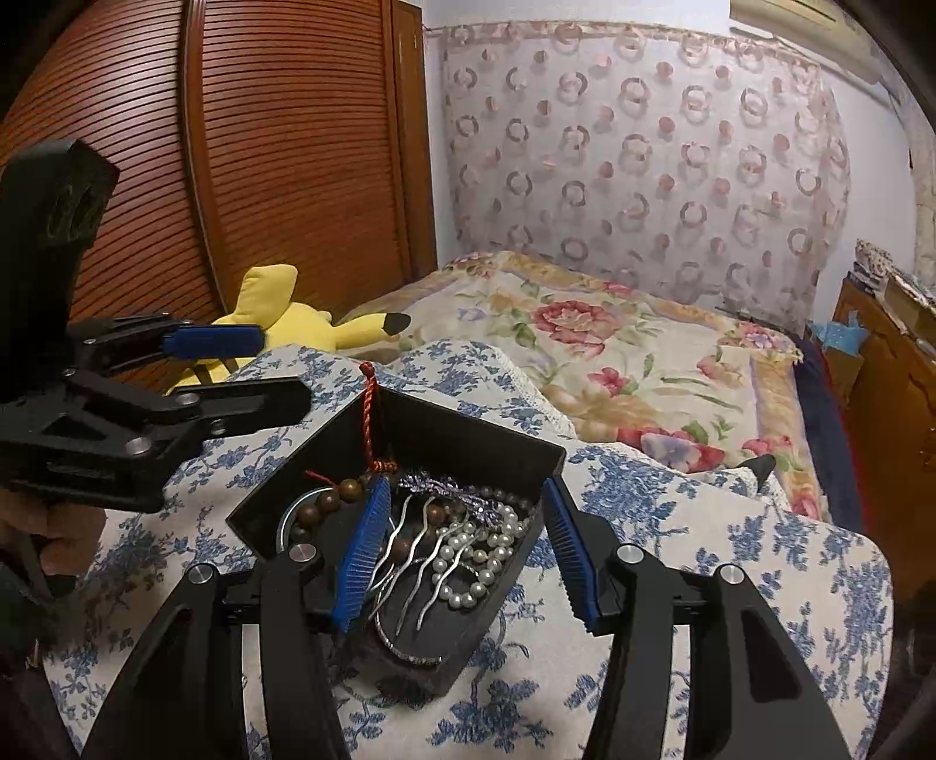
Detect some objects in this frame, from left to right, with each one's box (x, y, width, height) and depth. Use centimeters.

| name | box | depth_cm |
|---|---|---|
| yellow plush toy | [175, 264, 235, 124] | 55.7 |
| black box | [228, 388, 337, 306] | 21.8 |
| floral blanket | [349, 251, 482, 270] | 73.4 |
| silver wavy hairpin | [398, 471, 102, 57] | 19.0 |

